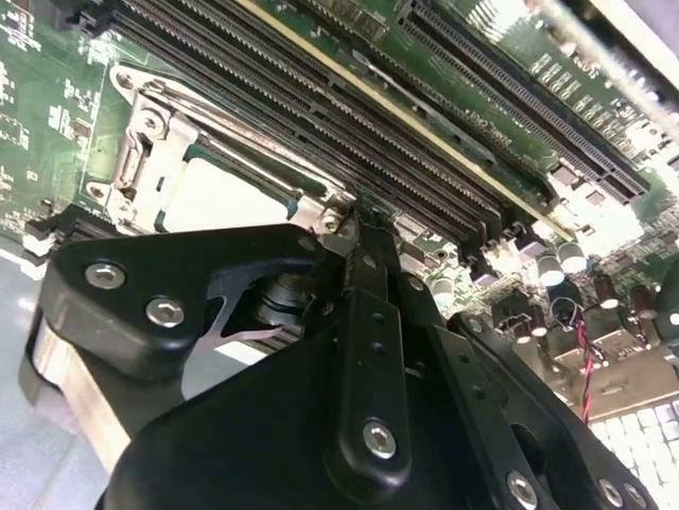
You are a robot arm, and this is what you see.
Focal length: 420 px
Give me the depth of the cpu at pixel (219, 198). 6.0 in.
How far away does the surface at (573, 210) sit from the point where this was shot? 5.6 in.
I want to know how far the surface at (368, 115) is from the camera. 5.0 in.
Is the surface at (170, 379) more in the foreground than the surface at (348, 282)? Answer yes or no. Yes.
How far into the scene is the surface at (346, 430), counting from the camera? 2.4 in.
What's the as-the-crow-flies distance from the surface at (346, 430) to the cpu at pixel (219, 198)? 4.3 in.
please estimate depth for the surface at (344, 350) 3.1 in.
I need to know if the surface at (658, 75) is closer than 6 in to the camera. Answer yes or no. Yes.
